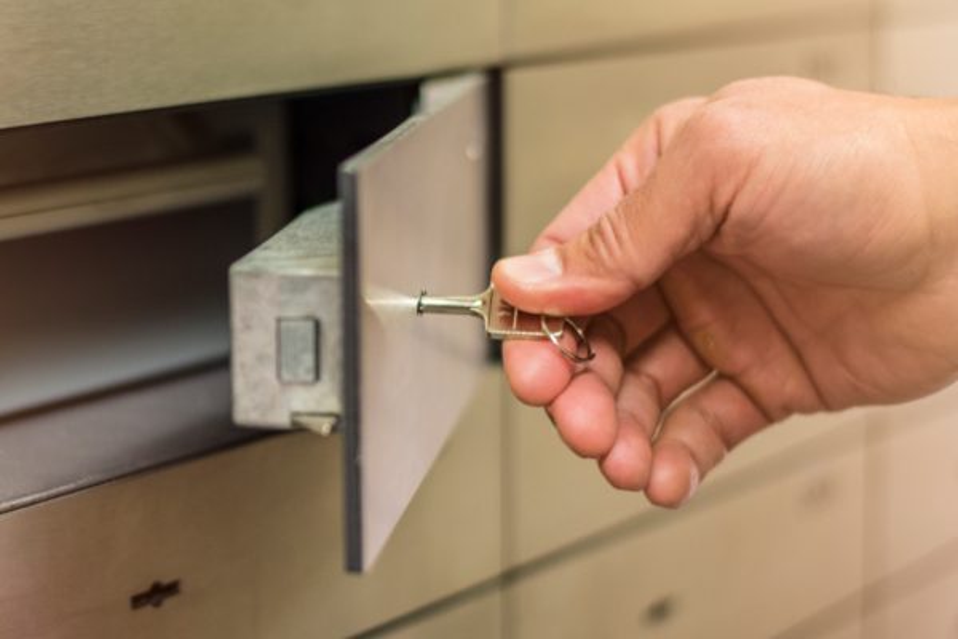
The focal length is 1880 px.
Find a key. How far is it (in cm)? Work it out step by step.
Pixel: (510, 321)
Edge pixels: (420, 294), (591, 345)
Size in pixels = √((591 − 420)² + (345 − 294)²) = 178 px
True size ≈ 5.0 cm
Distance = focal length × true size / size in pixels = 1880 × 5.0 / 178 = 52.8 cm
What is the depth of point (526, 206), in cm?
65.4
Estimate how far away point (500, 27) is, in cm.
62.1
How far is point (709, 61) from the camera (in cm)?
71.1
